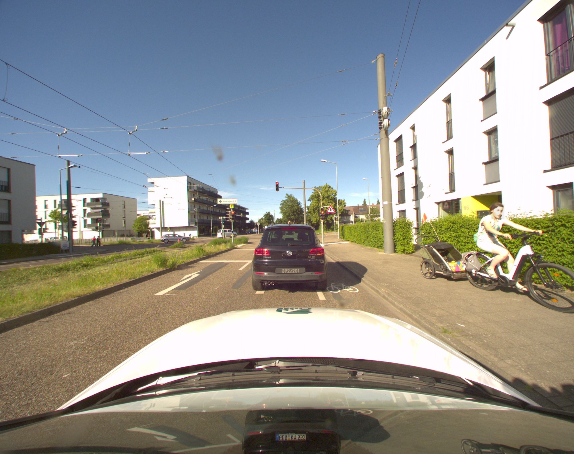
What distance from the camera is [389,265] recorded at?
7621mm

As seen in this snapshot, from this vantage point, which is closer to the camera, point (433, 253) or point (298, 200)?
point (433, 253)

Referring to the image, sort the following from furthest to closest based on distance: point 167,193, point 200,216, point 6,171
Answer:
1. point 200,216
2. point 167,193
3. point 6,171

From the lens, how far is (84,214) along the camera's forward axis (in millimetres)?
59756

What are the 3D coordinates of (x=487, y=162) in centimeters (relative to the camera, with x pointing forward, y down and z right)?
(951, -277, 868)

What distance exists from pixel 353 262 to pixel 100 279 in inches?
332

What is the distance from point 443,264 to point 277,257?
4.04m

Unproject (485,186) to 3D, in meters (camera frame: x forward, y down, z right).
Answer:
(9.59, -1.72, 8.66)

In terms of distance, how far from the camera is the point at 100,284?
216 inches

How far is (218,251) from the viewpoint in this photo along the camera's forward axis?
13328 mm

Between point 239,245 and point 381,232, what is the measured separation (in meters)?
12.1

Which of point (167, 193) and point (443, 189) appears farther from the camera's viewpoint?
point (167, 193)

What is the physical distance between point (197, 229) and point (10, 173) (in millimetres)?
36784

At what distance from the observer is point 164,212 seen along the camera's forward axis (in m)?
57.0

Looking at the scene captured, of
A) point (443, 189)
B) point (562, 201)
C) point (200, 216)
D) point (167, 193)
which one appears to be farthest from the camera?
point (200, 216)

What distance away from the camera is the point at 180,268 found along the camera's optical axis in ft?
27.7

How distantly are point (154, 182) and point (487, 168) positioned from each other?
66204 millimetres

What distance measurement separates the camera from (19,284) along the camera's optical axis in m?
7.06

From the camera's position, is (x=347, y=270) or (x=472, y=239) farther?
(x=347, y=270)

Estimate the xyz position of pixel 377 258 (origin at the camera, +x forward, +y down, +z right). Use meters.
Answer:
(9.16, 1.39, 3.69)

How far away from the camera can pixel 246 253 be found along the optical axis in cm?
1318

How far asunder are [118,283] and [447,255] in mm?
8956

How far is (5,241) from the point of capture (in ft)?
64.8
